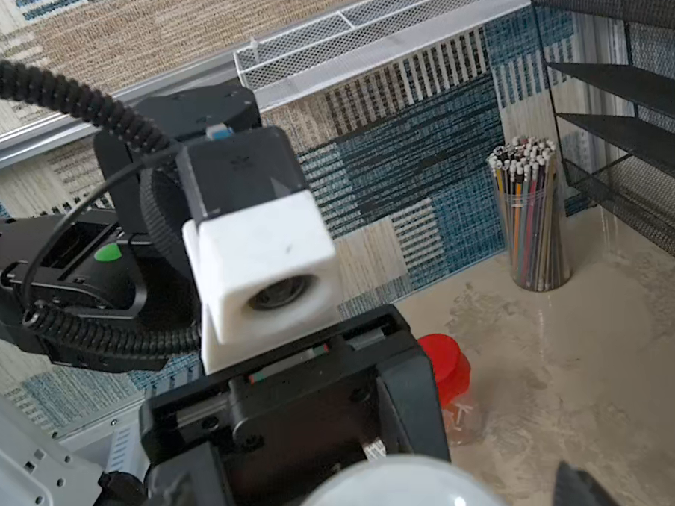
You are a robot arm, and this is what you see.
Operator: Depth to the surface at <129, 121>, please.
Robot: about 15.9 cm
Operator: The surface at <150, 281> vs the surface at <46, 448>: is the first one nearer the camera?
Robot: yes
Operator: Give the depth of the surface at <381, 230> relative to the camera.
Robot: about 80.4 cm
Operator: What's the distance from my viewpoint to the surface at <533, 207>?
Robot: about 62.2 cm
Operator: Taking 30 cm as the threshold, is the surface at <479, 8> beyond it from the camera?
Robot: yes
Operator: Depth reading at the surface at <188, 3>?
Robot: about 61.1 cm
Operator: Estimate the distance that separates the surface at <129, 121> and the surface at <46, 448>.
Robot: about 40.3 cm
